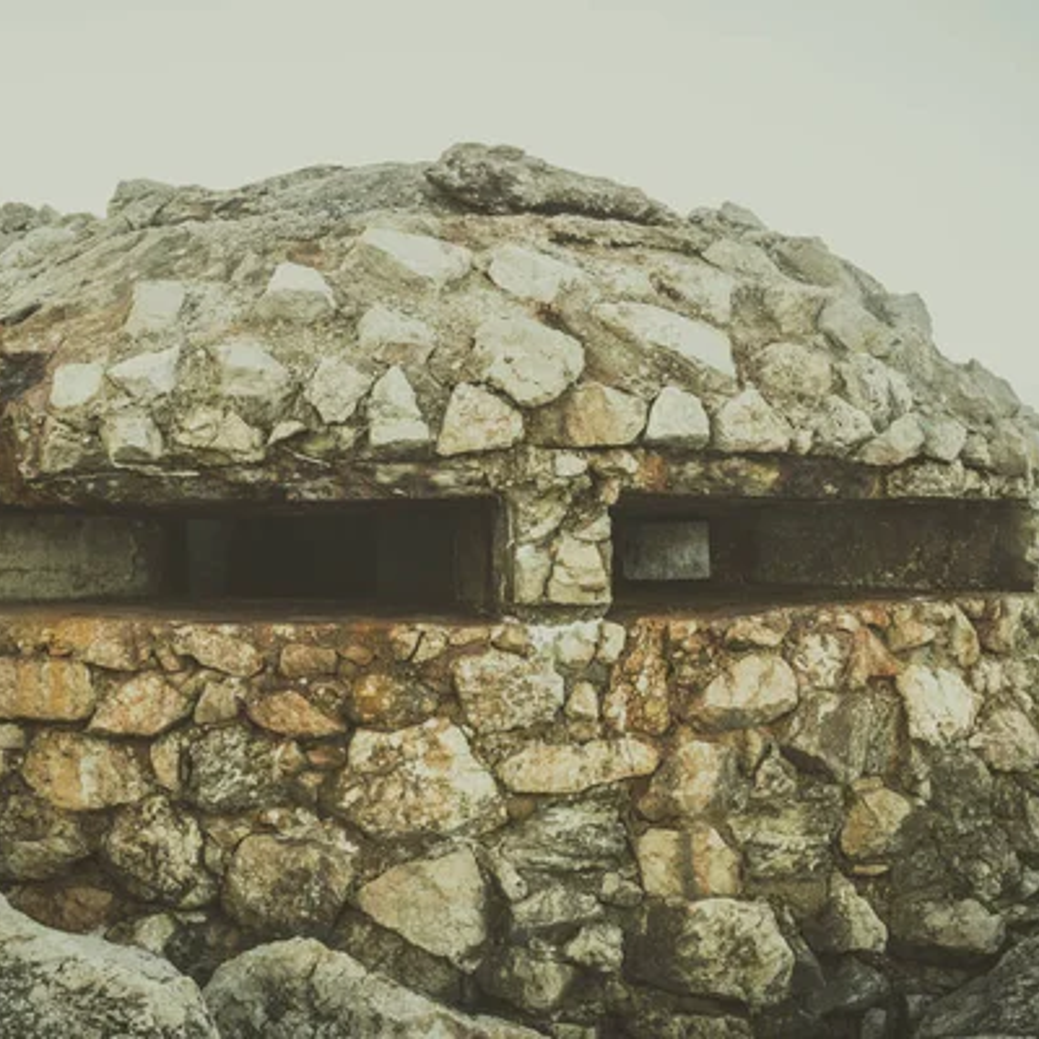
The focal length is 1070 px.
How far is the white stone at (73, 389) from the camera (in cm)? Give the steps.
Endpoints: (49, 386), (101, 386)
Real size ≈ 14.2 cm
Size in pixels = 101 - 49 = 52 px
Distance = focal length * real size / size in pixels = 1070 * 14.2 / 52 = 292.2 cm
